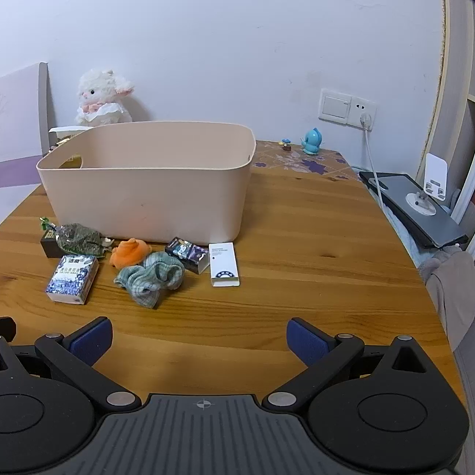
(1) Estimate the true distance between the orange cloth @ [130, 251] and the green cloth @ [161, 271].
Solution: 56 millimeters.
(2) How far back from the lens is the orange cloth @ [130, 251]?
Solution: 298 millimeters.
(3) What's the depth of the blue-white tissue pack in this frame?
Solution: 284 millimeters.
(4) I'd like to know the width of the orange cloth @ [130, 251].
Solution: 31 millimeters.
